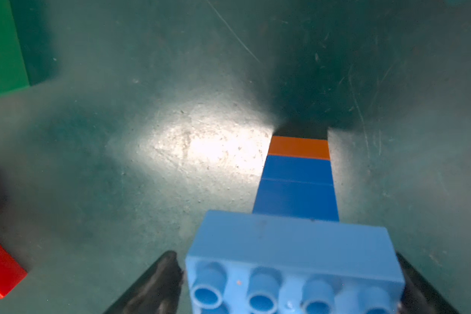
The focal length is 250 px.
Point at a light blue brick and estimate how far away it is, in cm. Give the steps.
Location: (311, 257)
Edge pixels: (187, 274), (401, 294)
Apparent size = √((401 - 187)² + (294 - 274)²) = 215 px
True size ≈ 6.2 cm
Distance = focal length × true size / apparent size = 250 × 6.2 / 215 = 7.2 cm
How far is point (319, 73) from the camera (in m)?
0.130
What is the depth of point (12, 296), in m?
0.233
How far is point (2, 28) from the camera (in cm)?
13.0
